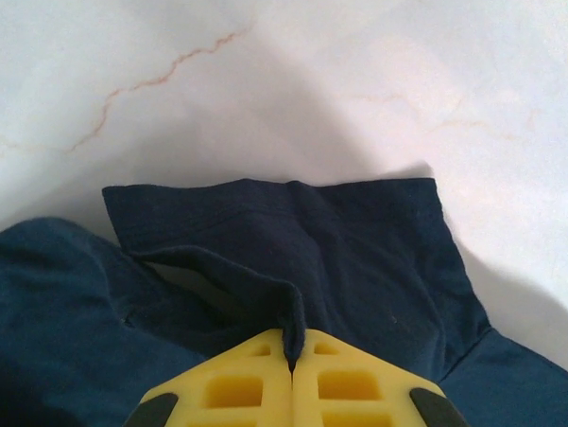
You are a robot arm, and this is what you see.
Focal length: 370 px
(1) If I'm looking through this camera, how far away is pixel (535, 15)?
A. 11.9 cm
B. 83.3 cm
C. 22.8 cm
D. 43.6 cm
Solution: C.
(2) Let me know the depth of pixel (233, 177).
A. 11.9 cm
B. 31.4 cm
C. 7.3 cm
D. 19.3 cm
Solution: D.
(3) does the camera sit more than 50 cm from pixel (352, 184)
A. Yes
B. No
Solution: B.
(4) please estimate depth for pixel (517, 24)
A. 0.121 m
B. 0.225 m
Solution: B.
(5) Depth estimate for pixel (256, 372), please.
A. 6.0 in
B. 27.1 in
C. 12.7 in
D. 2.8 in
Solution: D.
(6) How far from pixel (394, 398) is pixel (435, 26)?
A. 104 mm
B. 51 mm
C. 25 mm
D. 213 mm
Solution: D.
